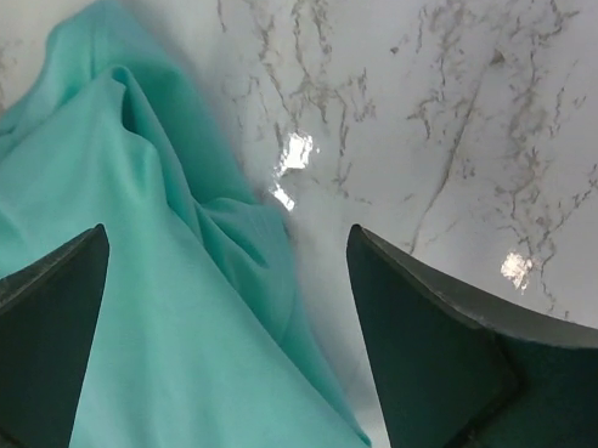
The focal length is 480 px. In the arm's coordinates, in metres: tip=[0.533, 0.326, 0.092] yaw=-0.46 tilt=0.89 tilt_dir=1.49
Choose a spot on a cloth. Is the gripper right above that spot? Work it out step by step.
Cloth: pixel (208, 373)
Going straight down, the gripper lands at: (294, 212)
Error right in the picture ≈ -0.024 m
Error up in the picture ≈ -0.061 m
Picture right, in the arm's axes = (cos(yaw), sin(yaw)) = (cos(-0.46), sin(-0.46)) = (0.896, -0.444)
Picture up, in the arm's axes = (-sin(yaw), cos(yaw)) = (0.444, 0.896)
Move = error right × picture right + error up × picture up = -0.024 × (0.896, -0.444) + (-0.061) × (0.444, 0.896) = (-0.049, -0.044) m
Target = tip + move = (0.533, 0.326) + (-0.049, -0.044) = (0.484, 0.282) m
Length of the move = √((-0.049)² + (-0.044)²) = 0.066 m
Lined up (within 0.02 m)? 0.066 ≥ 0.02, so no
